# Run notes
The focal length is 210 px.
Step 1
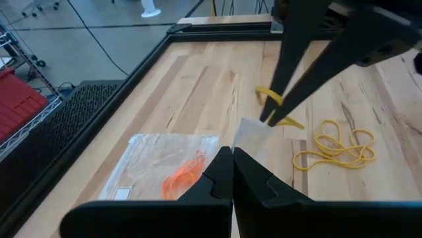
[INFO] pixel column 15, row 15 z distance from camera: 3.66 m
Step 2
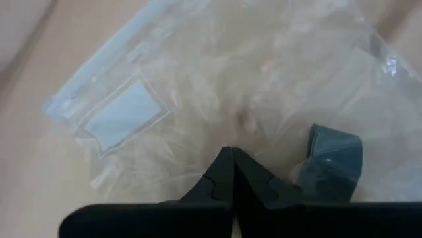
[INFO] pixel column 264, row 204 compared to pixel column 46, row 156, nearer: pixel column 264, row 204
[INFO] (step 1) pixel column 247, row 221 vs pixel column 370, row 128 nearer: pixel column 247, row 221
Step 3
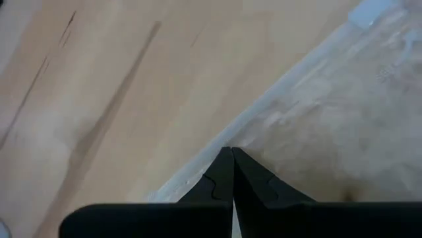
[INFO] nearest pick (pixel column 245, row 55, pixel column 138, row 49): pixel column 245, row 55
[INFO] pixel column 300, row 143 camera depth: 0.09 m
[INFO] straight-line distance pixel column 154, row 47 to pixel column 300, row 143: 0.09 m
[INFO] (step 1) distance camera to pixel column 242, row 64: 0.49 m
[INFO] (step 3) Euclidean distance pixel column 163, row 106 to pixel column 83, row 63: 0.07 m
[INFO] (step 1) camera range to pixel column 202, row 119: 0.38 m
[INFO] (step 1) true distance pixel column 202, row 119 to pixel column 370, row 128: 0.26 m
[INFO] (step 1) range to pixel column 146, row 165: 0.33 m
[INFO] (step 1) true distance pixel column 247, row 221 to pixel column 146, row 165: 0.28 m
